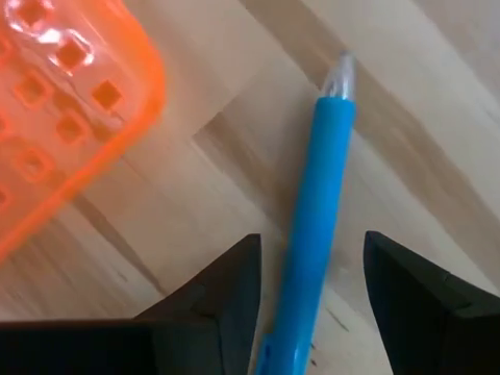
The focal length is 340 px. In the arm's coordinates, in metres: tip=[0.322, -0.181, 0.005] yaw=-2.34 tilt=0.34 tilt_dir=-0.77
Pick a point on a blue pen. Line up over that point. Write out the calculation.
Blue pen: at (320, 188)
Spot straight below the gripper: (311, 245)
Offset right in the image ≈ 0.002 m
Offset up in the image ≈ 0.019 m
Image right, in the arm's axes = (cos(yaw), sin(yaw)) = (cos(-2.34), sin(-2.34)) = (-0.696, -0.718)
Image up, in the arm's axes = (-sin(yaw), cos(yaw)) = (0.718, -0.696)
Move = offset right × image right + offset up × image up = 0.002 × (-0.696, -0.718) + 0.019 × (0.718, -0.696) = (0.012, -0.015) m
Goal = tip + move = (0.322, -0.181) + (0.012, -0.015) = (0.334, -0.196) m
Distance to move = √(0.012² + (-0.015)²) = 0.019 m
Lined up before the move (within 0.02 m)? 0.019 < 0.02, so yes
